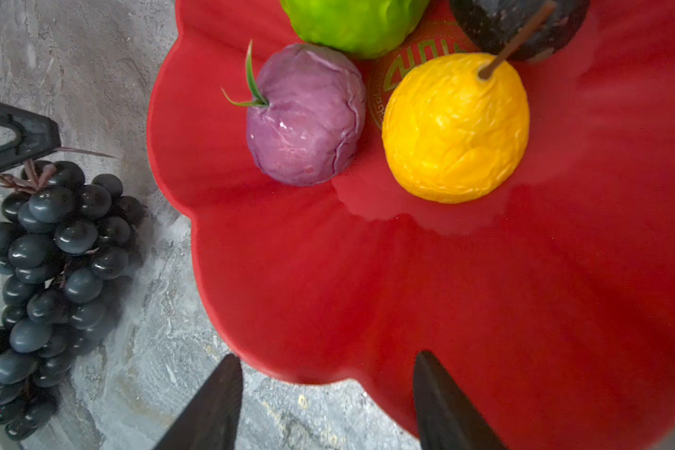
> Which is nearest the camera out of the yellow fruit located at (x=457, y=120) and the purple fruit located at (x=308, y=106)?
the yellow fruit
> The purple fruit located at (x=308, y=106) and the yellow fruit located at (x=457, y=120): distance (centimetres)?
5 cm
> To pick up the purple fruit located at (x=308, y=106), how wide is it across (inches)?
2 in
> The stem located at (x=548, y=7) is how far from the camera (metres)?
0.09 m
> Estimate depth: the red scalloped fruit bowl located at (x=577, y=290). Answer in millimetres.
99 mm
